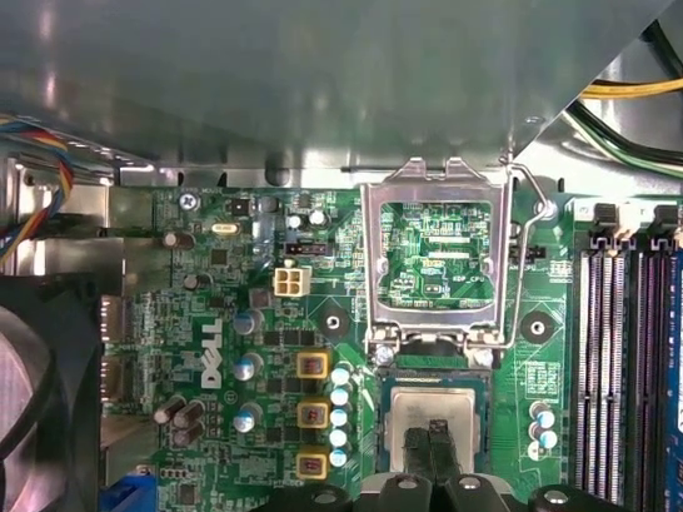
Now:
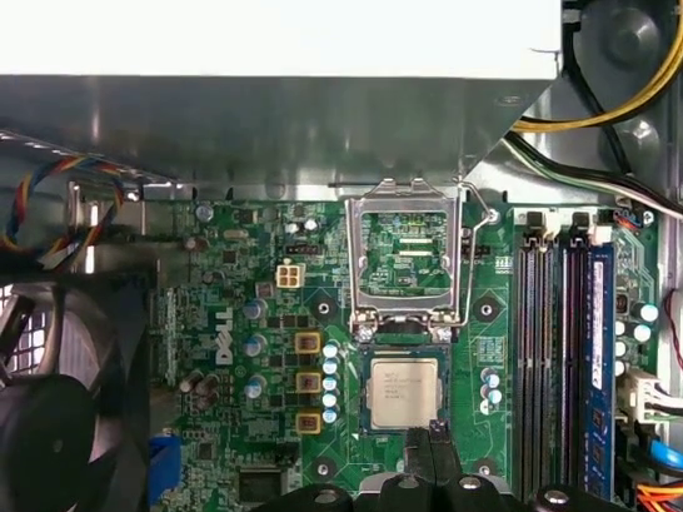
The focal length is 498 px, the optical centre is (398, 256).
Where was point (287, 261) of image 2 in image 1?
[288, 262]
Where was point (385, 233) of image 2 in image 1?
[411, 229]
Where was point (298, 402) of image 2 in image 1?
[300, 437]
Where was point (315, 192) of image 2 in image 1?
[326, 178]
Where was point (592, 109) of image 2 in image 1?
[675, 73]
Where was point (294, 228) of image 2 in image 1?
[297, 222]
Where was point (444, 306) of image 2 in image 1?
[485, 322]
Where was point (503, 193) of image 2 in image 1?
[559, 181]
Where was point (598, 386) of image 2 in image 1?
out of view
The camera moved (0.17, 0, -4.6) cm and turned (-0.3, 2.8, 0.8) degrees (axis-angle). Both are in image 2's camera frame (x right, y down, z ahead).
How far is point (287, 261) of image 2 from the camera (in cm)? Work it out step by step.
Same point in image 1: (288, 262)
Lens distortion: small
With the camera's turn undone = (288, 262) rotated by (0.3, -2.8, -0.8) degrees = (262, 261)
Shift in x = 262 - 287 = -25 px
Pixels from centre = 262 - 398 = -136 px
Depth = (focal length * move right - pixels from centre * move ahead) / shift = (498 * 0.17 - (-136) * (-4.6)) / (-25) = (84.66 - 625.6) / (-25) = -540.94 / (-25) = 21.6 cm
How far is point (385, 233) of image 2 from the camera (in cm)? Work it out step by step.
Same point in image 1: (411, 229)
Lens distortion: small
With the camera's turn undone = (411, 229) rotated by (0.3, -2.8, -0.8) degrees = (386, 226)
Shift in y = 226 - 233 = -7 px, too small to triangulate
Estimated depth: about 22.9 cm
